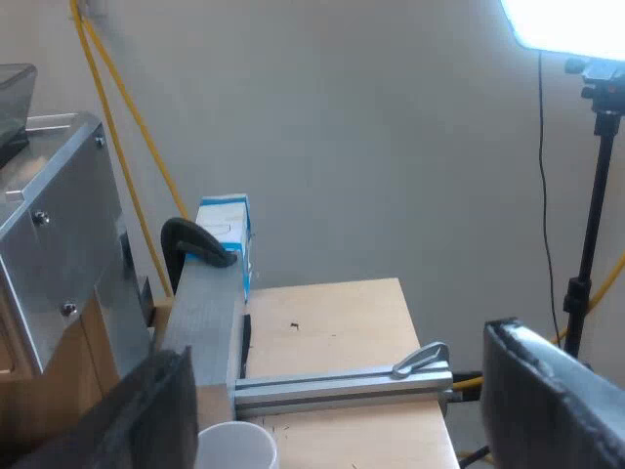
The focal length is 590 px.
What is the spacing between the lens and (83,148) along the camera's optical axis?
0.506 metres

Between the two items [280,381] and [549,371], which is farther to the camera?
[280,381]

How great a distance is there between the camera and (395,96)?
126.3 cm

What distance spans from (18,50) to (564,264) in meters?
1.289

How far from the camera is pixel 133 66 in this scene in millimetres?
1191

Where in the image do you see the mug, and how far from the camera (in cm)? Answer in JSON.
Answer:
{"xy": [235, 445], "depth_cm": 52.6}

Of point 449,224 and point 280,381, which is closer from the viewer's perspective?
point 280,381

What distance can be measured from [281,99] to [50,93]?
1.519ft

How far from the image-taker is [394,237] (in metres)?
1.418

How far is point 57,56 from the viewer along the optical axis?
3.856 feet

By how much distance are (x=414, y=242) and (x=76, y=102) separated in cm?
80.0

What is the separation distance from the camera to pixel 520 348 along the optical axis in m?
0.101

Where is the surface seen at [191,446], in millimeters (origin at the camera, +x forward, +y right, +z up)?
(112, -24, -38)

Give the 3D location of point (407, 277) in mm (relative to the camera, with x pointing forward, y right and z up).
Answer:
(1471, 213, -81)

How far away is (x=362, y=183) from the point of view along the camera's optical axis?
53.17 inches

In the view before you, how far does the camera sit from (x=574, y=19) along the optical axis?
2.229 ft

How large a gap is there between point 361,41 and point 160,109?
1.423 ft

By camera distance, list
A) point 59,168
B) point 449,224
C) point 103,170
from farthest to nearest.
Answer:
point 449,224 → point 103,170 → point 59,168
